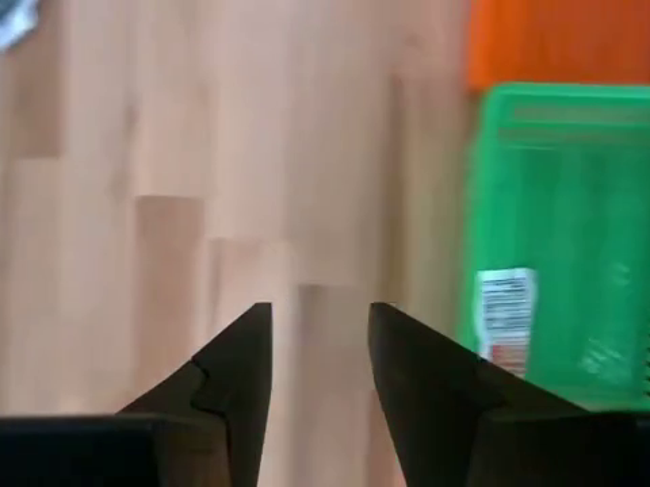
> How should I move — left/right, up/down — so the gripper aims at the green basket near (591,181)?
Correction is 14.2 cm right and 0.8 cm up.
> Is the green basket near (591,181) still farther away than 20 cm along the line the tool tip is pointing? Answer yes or no.
no
